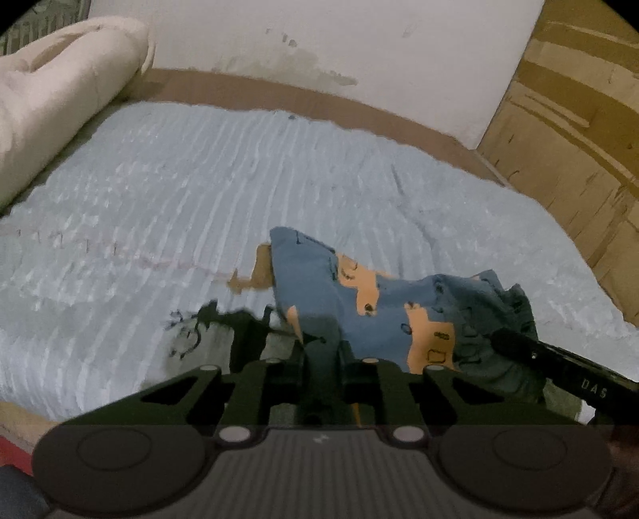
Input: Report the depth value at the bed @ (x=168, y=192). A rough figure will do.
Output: ~12in.
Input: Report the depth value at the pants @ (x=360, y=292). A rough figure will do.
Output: ~9in.
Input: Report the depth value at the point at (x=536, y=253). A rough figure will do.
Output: ~19in.
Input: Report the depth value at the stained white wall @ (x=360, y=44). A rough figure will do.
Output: ~41in.
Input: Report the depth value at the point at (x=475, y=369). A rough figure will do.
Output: ~8in.
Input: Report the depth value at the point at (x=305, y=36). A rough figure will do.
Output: ~40in.
